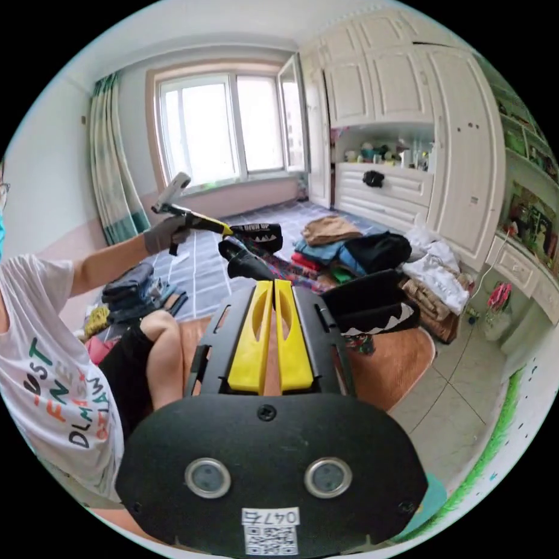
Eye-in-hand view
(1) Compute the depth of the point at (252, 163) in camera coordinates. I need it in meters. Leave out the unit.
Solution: 2.486
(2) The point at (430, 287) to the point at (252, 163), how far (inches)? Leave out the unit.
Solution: 117.4
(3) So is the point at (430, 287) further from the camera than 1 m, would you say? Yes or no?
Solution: No
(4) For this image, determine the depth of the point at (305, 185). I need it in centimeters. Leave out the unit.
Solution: 263.5
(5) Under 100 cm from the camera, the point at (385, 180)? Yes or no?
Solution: No
